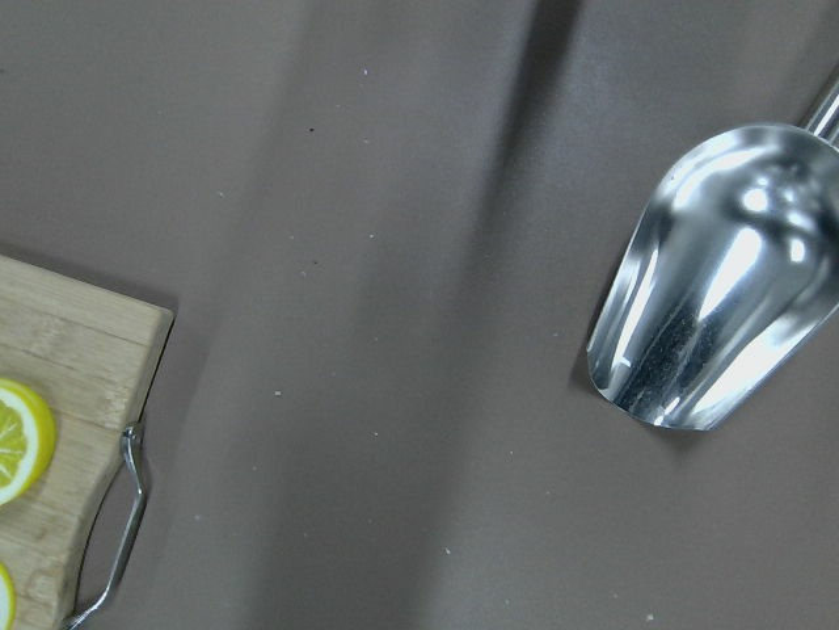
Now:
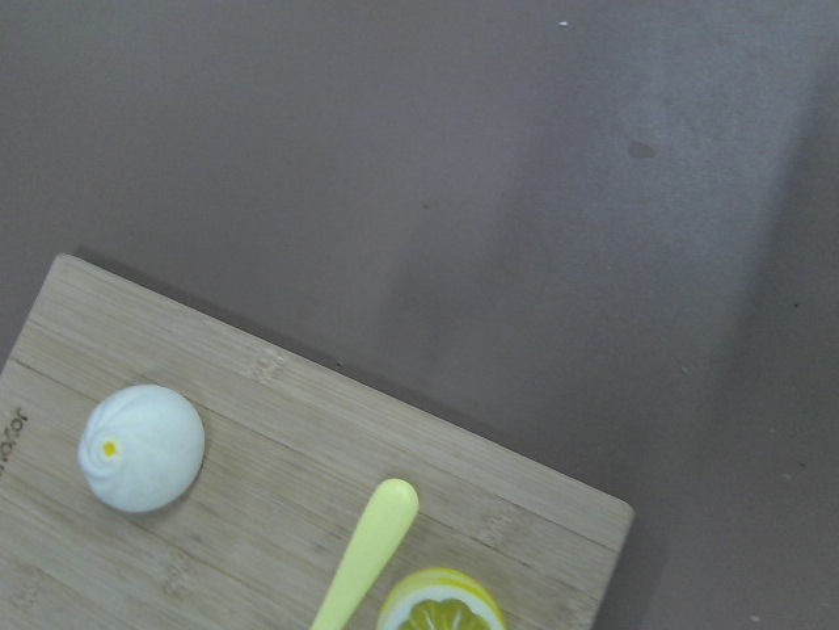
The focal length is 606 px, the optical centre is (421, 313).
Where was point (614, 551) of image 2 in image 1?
[144, 346]
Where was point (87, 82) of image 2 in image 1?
out of view
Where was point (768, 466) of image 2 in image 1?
[288, 267]
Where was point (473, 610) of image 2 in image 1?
[7, 404]
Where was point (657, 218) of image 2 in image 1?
[198, 66]
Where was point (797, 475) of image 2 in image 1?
[311, 271]
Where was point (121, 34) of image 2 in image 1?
out of view
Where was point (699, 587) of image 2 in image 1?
[234, 374]
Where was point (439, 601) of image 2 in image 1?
out of view
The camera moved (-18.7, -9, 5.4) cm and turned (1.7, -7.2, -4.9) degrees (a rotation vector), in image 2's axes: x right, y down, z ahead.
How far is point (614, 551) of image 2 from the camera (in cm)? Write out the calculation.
In image 1: (144, 346)
Lens distortion: small
Without the rotation = (144, 346) rotated by (-1.7, 7.2, 4.9) degrees = (229, 343)
Parallax in x = 229 - 614 = -385 px
Pixels from centre = 229 - 421 = -192 px
Depth = (focal length * move right - pixels from centre * move ahead) / parallax = (606 * (-18.7) - (-192) * 5.4) / (-385) = (-11332.2 - (-1036.8)) / (-385) = -10295.4 / (-385) = 26.7 cm
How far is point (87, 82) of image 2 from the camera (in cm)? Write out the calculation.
In image 1: out of view, so can't triangulate
Depth by eye: about 37.4 cm
